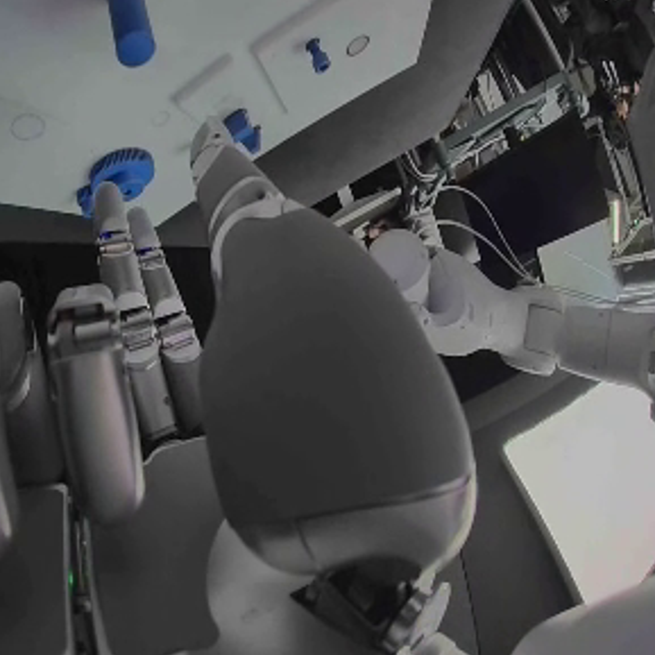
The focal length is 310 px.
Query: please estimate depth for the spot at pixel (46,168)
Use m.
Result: 0.148 m.
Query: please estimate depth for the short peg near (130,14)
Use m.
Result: 0.070 m.
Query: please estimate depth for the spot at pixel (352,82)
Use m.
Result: 0.280 m.
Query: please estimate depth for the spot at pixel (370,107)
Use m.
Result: 0.374 m.
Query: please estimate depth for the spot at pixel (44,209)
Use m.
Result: 0.189 m.
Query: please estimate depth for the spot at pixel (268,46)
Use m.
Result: 0.173 m.
